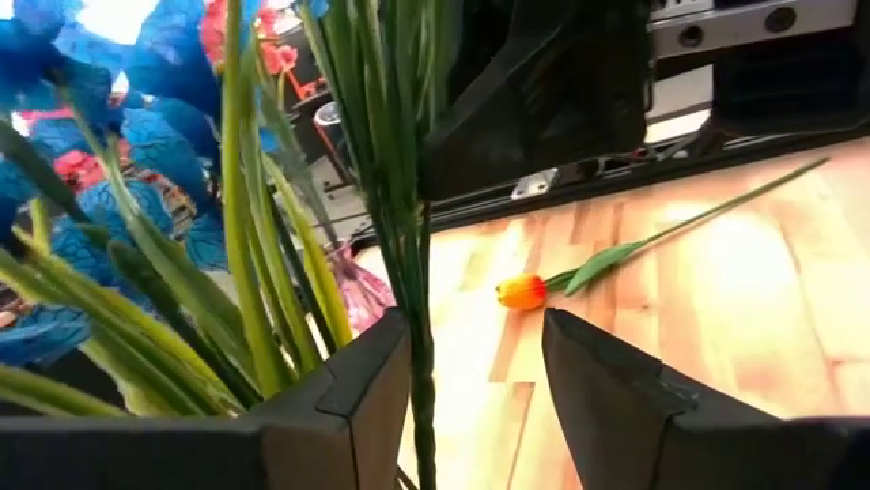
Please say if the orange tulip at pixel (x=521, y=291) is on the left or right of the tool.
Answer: Right.
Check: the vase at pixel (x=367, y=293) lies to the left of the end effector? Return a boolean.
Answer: True
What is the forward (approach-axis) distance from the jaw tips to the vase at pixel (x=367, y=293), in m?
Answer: About 0.328 m.
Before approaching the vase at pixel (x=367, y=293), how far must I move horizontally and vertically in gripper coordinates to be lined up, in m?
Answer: Left by 0.087 m, down by 0.149 m.
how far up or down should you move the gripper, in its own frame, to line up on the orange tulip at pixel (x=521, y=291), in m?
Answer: Down by 0.117 m.
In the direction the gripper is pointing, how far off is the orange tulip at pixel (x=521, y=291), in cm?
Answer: About 26.6 cm.
